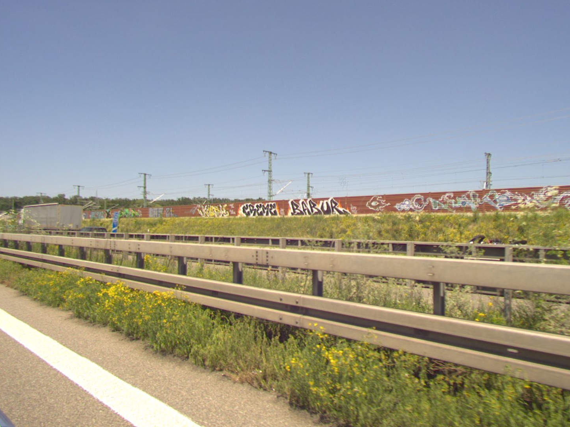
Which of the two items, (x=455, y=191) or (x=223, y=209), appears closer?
(x=455, y=191)

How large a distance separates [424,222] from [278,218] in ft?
64.0

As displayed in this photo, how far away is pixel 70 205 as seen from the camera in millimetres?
43605

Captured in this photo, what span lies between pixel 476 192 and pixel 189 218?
143 ft

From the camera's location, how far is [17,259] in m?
10.6

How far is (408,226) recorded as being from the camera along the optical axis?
36.2m

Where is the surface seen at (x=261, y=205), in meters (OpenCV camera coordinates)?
(-3.22, -1.02, 54.41)

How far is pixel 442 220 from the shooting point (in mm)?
34994

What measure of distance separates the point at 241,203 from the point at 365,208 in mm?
21176

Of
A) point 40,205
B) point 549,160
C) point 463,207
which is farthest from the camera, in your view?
point 40,205

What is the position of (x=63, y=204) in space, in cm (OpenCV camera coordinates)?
(-2402, -97, 4348)

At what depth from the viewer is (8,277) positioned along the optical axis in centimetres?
977

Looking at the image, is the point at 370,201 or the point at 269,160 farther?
the point at 269,160

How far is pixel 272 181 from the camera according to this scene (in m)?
66.9

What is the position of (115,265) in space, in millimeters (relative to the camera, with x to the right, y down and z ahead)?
(-4333, 1295, 10206)

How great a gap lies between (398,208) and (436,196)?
4091 mm

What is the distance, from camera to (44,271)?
34.2ft

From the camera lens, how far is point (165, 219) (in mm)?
68136

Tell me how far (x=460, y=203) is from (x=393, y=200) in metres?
6.85

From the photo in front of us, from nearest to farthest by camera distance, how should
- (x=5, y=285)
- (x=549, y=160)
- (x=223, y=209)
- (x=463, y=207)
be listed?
1. (x=5, y=285)
2. (x=463, y=207)
3. (x=549, y=160)
4. (x=223, y=209)

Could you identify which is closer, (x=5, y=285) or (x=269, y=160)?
(x=5, y=285)

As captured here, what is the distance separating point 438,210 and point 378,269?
25.8m

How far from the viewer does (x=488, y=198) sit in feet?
112
